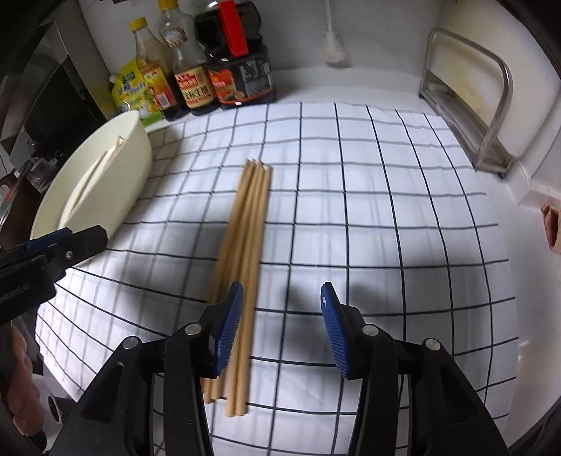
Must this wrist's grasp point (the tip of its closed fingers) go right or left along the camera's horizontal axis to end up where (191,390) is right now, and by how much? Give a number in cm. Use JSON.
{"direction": "left", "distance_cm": 2.7}

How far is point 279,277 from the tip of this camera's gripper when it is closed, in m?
0.043

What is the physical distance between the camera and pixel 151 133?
1.033 ft

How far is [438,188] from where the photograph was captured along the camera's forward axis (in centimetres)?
18.2

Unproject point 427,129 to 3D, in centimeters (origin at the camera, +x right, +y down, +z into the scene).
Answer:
(19.9, -15.0, 21.6)

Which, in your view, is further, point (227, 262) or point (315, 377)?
point (227, 262)

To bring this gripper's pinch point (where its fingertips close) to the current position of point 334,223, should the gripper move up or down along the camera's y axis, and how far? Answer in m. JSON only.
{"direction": "up", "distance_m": 0.050}

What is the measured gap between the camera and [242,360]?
14.0 centimetres

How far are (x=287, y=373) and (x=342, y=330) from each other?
84mm

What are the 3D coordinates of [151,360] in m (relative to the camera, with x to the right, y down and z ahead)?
(-0.050, 0.046, 0.062)

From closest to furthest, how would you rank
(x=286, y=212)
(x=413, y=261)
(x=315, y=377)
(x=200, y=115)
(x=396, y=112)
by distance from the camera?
(x=315, y=377) → (x=413, y=261) → (x=286, y=212) → (x=396, y=112) → (x=200, y=115)

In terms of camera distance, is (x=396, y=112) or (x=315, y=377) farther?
(x=396, y=112)

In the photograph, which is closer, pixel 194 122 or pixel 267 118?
pixel 267 118

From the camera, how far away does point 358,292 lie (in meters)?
0.157

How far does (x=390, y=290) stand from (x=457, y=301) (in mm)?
66

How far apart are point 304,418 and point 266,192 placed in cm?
20.3

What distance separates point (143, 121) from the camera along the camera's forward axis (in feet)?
1.177

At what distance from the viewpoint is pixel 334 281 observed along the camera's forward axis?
163 mm

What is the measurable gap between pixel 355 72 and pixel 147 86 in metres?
0.384

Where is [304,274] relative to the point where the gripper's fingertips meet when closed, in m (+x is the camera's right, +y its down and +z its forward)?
(0.017, -0.008, 0.041)

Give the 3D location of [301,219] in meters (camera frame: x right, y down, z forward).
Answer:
(0.018, -0.018, 0.194)

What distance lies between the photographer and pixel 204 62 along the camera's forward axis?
248 mm

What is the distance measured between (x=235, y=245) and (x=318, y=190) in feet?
0.312

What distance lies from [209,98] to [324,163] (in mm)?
253

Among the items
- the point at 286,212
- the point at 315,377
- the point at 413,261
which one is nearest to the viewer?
the point at 315,377

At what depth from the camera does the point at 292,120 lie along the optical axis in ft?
0.820

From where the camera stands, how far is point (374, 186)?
7.83 inches
